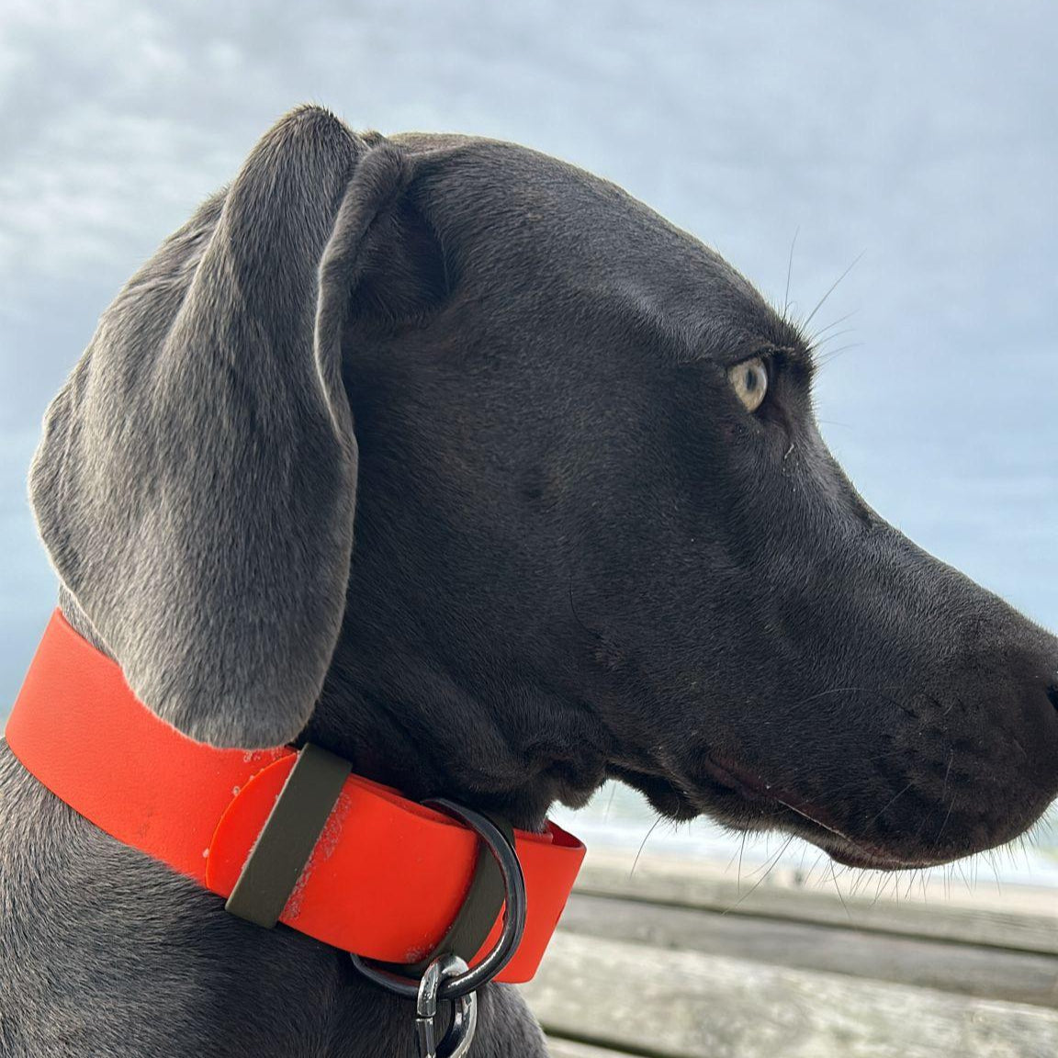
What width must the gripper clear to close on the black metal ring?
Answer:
Approximately 42 mm.
